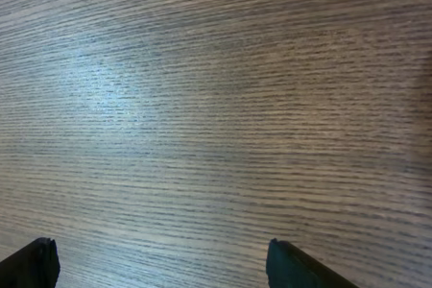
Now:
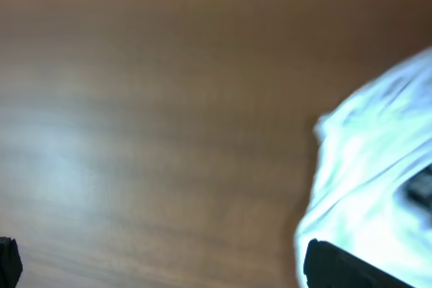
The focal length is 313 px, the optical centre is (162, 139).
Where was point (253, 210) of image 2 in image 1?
[318, 68]
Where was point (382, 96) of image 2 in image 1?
out of view
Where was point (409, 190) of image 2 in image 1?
out of view
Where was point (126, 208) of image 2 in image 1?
[58, 131]
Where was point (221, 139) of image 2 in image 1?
out of view
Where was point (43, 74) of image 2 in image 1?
out of view
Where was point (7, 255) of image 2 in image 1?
on the gripper
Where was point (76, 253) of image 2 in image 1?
[13, 220]
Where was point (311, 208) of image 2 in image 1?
out of view
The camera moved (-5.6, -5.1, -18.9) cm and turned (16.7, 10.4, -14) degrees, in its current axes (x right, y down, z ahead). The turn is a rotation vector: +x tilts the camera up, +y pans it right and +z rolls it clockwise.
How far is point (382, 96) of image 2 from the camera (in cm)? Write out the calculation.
Same point in image 1: out of view, so can't triangulate
Estimated depth ≈ 30.1 cm
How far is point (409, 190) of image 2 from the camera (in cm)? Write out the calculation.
Same point in image 1: out of view, so can't triangulate
Estimated depth ≈ 27.2 cm
